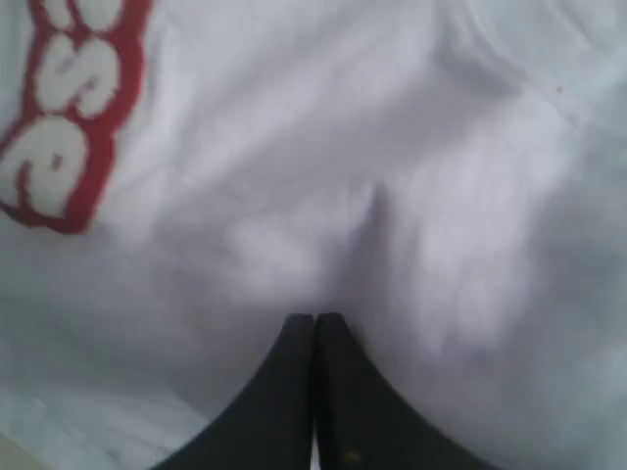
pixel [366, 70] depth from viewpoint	14.8 centimeters.
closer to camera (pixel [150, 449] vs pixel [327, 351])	Pixel [327, 351].
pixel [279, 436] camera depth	6.8 centimeters.
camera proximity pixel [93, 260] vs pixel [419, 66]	Pixel [419, 66].
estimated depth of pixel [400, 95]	14.2 centimeters.
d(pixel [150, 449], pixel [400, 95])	14.2 centimeters.
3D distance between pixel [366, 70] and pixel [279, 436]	11.3 centimeters.
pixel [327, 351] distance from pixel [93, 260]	12.0 centimeters.
